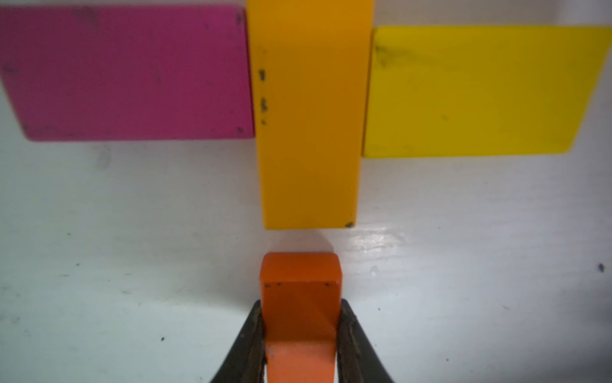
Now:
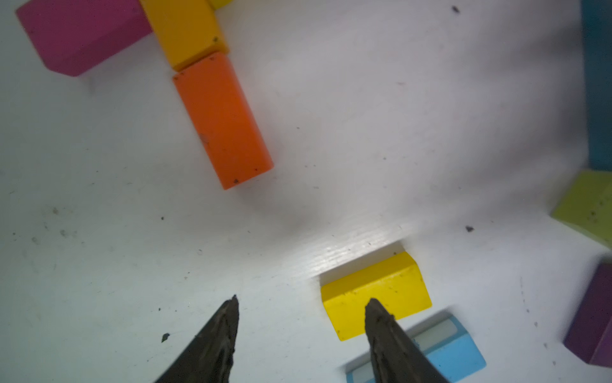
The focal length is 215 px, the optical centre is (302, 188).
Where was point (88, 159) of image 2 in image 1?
[67, 245]
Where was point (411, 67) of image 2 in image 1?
[526, 300]
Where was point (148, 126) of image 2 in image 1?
[184, 241]
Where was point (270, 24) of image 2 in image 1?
[413, 198]
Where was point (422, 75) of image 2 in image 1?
[530, 310]
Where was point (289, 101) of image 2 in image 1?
[385, 283]
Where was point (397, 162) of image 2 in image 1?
[455, 367]
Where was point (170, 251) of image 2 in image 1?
[159, 368]
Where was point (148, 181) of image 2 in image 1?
[158, 297]
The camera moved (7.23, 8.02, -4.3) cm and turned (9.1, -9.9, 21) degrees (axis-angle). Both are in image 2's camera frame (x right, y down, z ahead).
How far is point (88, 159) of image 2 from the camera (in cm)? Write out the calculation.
Match in image 1: (67, 245)
Lens distortion: small
Without the rotation = (67, 245) rotated by (-9.1, 9.9, -21) degrees = (158, 342)
Parallax in y = 342 − 159 = 183 px
Pixels from centre = 342 − 188 = 154 px
Depth = (focal length × move down − pixels from centre × move ahead) / parallax = (215 × 8.02 − 154 × (-4.3)) / 183 = (1724.3 − (-662.2)) / 183 = 2386.5 / 183 = 13.0 cm
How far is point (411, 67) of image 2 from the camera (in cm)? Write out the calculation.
Match in image 1: (526, 300)
Lens distortion: small, but non-square pixels can throw off triangulation
Depth by eye ≈ 11.6 cm
